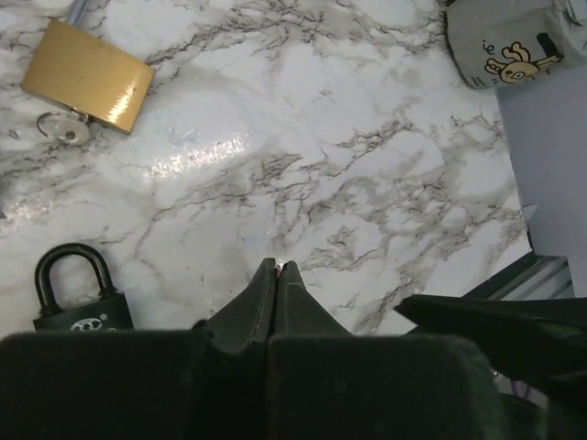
Find a black padlock. Give the pixel, then the depth in cm. (81, 298), 24.5 cm
Estimate, in the real 3D scene, the distance from point (299, 66) to point (73, 85). Measure in cm. 18.1
What's the depth of point (437, 310) in this frame, in cm? 15.1
